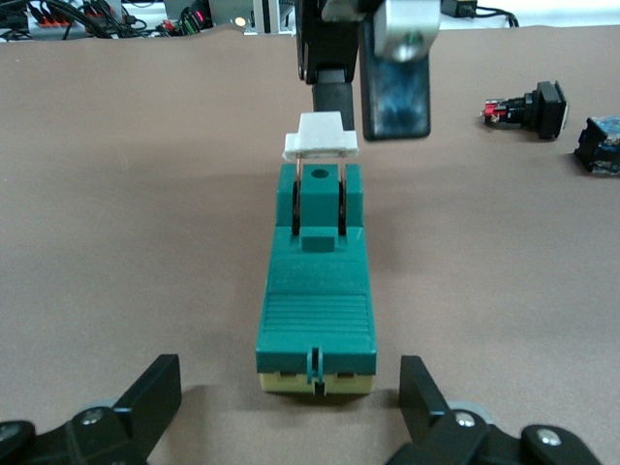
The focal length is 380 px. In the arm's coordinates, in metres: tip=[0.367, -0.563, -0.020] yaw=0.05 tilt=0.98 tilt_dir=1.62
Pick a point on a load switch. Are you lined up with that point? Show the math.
Load switch: at (316, 291)
Going straight down, the gripper lands at: (289, 378)
Error right in the picture ≈ 0.013 m
Error up in the picture ≈ 0.013 m
Picture right, in the arm's axes = (cos(yaw), sin(yaw)) = (cos(0.05), sin(0.05)) = (0.999, 0.050)
Picture up, in the arm's axes = (-sin(yaw), cos(yaw)) = (-0.050, 0.999)
Move = error right × picture right + error up × picture up = 0.013 × (0.999, 0.050) + 0.013 × (-0.050, 0.999) = (0.012, 0.014) m
Target = tip + move = (0.367, -0.563) + (0.012, 0.014) = (0.379, -0.549) m
Length of the move = √(0.012² + 0.014²) = 0.018 m
Lined up (within 0.02 m)? 0.018 < 0.02, so yes
